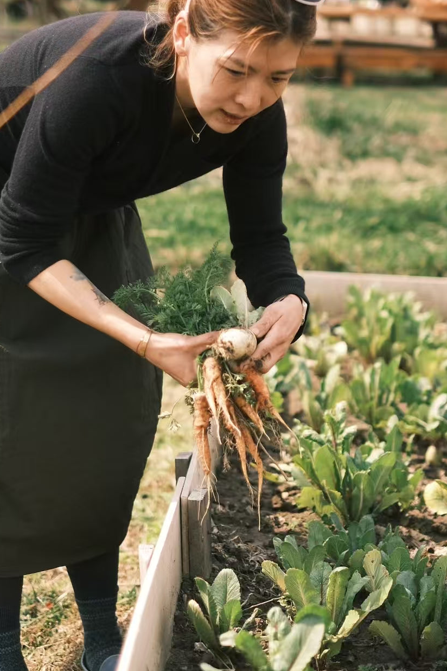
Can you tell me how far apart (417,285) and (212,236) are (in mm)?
1528

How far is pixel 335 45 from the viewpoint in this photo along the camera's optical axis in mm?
12058

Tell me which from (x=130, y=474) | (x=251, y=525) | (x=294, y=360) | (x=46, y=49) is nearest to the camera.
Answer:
(x=46, y=49)

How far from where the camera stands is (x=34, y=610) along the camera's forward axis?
2.69m

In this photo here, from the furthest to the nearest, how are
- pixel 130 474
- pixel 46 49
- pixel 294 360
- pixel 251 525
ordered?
1. pixel 294 360
2. pixel 251 525
3. pixel 130 474
4. pixel 46 49

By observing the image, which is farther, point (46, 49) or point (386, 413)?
point (386, 413)

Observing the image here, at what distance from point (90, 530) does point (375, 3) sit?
43.9 ft

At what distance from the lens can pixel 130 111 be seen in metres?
1.84

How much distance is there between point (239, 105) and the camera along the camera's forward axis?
5.84ft

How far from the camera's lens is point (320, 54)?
1195 centimetres

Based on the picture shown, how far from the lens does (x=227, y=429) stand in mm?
2188

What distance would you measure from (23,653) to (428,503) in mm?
1136

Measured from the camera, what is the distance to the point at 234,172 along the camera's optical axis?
87.7 inches

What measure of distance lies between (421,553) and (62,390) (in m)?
0.90

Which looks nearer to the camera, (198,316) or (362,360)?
(198,316)

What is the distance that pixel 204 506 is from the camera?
228 centimetres

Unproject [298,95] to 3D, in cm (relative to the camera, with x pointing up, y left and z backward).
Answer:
(248, -78, -983)

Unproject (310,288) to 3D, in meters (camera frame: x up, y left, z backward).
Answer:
(0.22, -0.40, -4.40)

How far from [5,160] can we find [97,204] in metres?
0.21

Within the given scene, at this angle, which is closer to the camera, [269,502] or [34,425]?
[34,425]

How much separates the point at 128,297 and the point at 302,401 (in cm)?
122

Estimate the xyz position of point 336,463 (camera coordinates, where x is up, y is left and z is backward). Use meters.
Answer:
(-0.34, -0.30, -2.57)

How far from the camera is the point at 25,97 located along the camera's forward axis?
190cm
